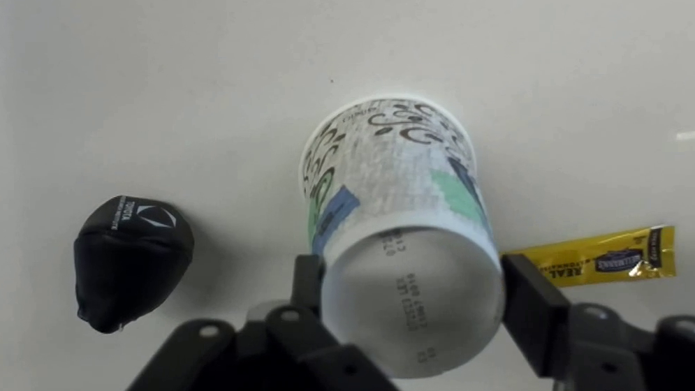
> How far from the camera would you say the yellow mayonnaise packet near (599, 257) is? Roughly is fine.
0.28 m
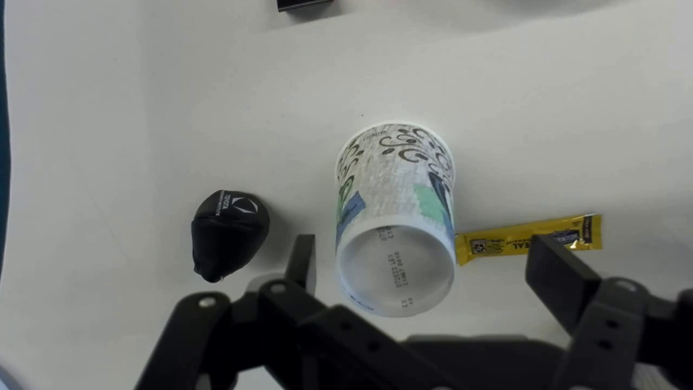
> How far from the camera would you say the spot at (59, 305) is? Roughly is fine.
0.40 m
